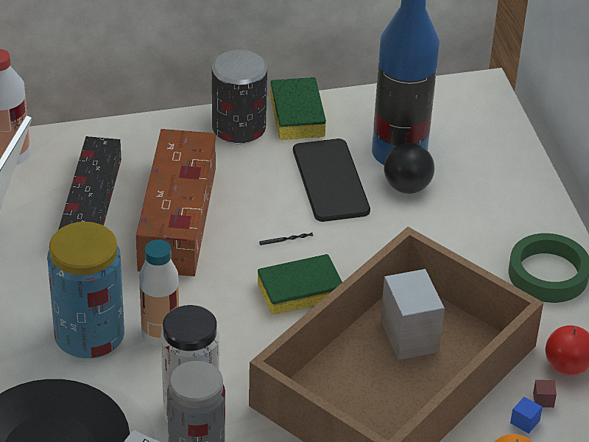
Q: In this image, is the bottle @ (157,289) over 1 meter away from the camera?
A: Yes
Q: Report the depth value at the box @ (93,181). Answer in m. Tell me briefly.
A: 2.2 meters or so.
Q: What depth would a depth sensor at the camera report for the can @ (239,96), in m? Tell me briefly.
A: It's about 2.3 meters away.
